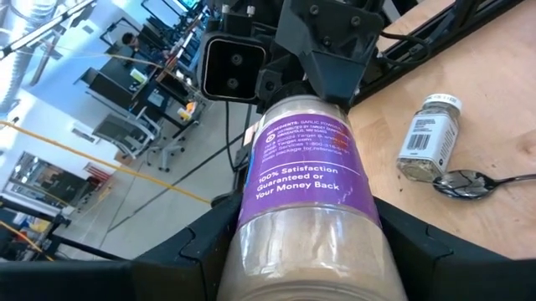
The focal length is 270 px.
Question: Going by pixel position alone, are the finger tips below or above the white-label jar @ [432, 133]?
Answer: below

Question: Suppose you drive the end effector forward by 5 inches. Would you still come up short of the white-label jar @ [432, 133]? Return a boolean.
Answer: true

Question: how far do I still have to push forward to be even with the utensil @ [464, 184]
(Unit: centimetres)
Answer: 16.5 centimetres

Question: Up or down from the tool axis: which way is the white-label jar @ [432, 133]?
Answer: down

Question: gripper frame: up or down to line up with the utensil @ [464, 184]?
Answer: down

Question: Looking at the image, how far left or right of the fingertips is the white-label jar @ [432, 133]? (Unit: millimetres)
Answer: right: 179 millimetres

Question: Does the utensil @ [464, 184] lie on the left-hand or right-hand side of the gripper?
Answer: right

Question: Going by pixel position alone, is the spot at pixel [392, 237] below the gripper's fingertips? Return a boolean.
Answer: true

